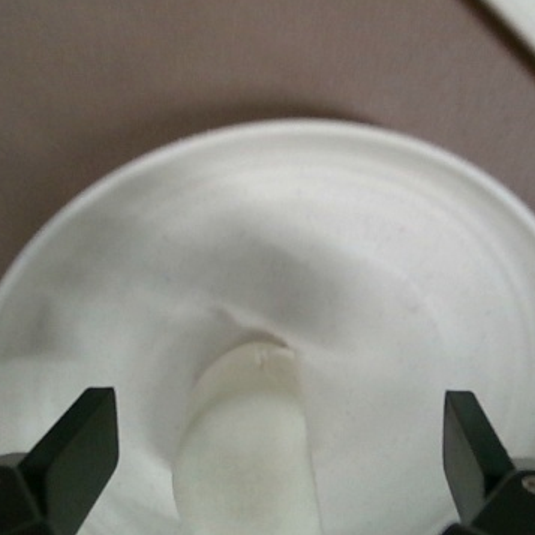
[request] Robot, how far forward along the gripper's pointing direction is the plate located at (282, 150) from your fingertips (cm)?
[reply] approx. 1.0 centimeters
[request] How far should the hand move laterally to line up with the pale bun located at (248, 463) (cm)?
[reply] 0.7 centimeters left
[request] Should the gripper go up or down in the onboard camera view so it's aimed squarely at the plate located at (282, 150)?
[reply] up
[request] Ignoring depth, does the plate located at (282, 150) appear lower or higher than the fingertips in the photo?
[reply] higher
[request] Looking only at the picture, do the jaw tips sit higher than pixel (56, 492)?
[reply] yes
